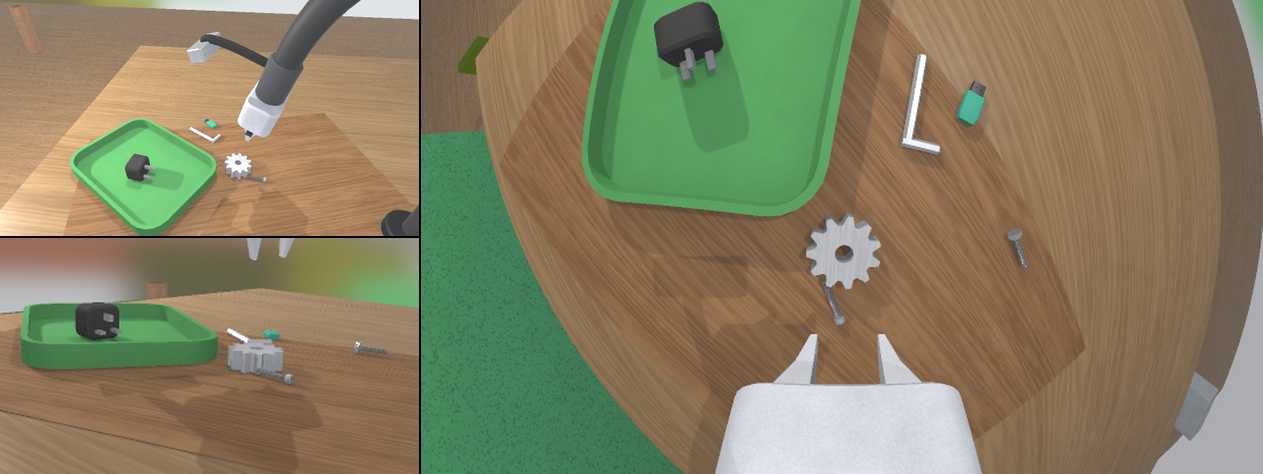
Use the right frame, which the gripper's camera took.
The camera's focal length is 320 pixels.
> Where does the tray near x=722, y=110 sit laterally compared with the fingertips? Use meters.
left: 0.098 m
> Is the hex key near x=914, y=111 beyond where the jaws end up after a 0.071 m advance along their pointing direction? Answer yes or no.
yes
> gripper pushed 0.06 m where it points... still short of the tray near x=722, y=110? Answer yes or no.
yes
> Is the bolt near x=833, y=303 positioned less than 0.09 m from the arm's fingertips? Answer yes or no.
no
> Measure how far the gear near x=848, y=262 is from the gripper's fingertips. Use meters.
0.097 m
> How much more forward travel do the fingers need to be level with the plug near x=971, y=104? Use meters.
0.148 m
